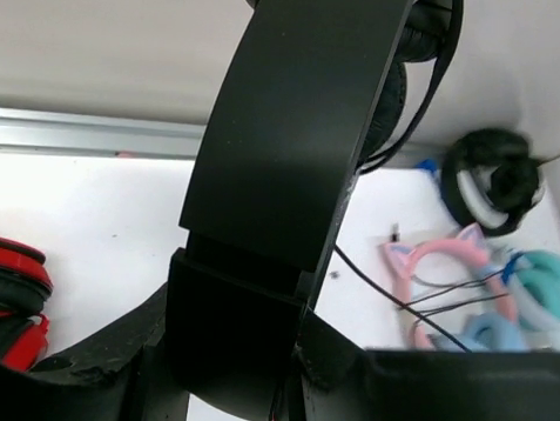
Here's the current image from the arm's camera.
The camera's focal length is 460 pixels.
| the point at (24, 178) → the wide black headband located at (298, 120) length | 17 inches |
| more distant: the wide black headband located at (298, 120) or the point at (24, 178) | the point at (24, 178) |
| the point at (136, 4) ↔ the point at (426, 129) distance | 18 inches |
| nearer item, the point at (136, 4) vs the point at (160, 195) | the point at (136, 4) |
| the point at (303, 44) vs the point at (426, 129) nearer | the point at (303, 44) |
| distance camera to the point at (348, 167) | 3 inches |
